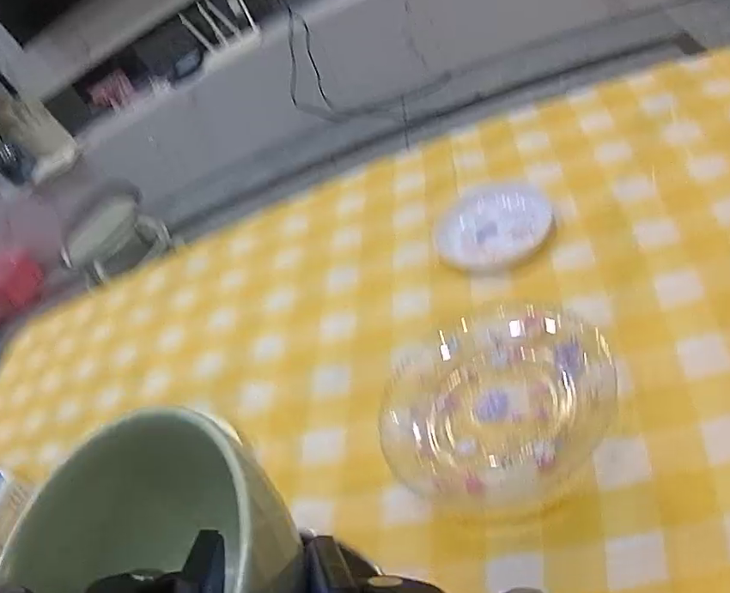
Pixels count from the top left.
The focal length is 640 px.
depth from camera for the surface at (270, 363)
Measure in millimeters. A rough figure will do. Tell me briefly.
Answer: Depth: 475 millimeters.
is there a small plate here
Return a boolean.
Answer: True
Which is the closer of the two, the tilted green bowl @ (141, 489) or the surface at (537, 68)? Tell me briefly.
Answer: The tilted green bowl @ (141, 489), it seems.
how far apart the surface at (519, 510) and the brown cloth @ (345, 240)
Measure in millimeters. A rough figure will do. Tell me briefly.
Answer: I don't see a brown cloth.
